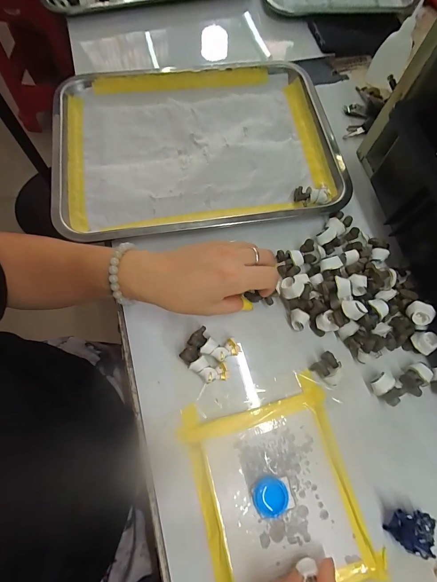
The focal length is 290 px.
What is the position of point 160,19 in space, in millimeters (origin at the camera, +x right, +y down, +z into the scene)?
(-102, -476, 516)

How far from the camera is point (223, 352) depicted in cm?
28.4

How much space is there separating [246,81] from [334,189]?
0.735 ft

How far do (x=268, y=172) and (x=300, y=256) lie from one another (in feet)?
0.407

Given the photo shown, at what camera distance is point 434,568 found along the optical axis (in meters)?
0.247

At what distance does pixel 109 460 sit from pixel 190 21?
0.737 m

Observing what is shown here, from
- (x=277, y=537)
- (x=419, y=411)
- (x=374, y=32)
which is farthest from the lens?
(x=374, y=32)

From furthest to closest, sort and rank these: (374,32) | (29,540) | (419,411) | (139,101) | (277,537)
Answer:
1. (374,32)
2. (139,101)
3. (29,540)
4. (419,411)
5. (277,537)

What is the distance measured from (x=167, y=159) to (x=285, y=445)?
355mm

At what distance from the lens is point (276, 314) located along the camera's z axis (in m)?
0.317

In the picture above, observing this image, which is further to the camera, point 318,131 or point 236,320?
point 318,131

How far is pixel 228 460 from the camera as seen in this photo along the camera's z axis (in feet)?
0.873

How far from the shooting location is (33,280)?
28.4 cm

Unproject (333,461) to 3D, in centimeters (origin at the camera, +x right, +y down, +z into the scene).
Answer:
(10.6, 15.7, 27.2)

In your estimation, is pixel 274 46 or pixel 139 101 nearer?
pixel 139 101

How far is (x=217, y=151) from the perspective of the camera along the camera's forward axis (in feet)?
1.228

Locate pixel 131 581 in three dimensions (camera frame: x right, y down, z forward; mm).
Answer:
(-101, 339, 342)

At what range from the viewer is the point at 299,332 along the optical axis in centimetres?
31.2

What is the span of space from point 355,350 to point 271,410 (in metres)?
0.105

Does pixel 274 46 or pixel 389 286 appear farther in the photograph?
pixel 274 46

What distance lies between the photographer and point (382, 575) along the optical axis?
0.243 m

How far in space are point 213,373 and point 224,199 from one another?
0.207m

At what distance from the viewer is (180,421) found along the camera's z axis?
279mm
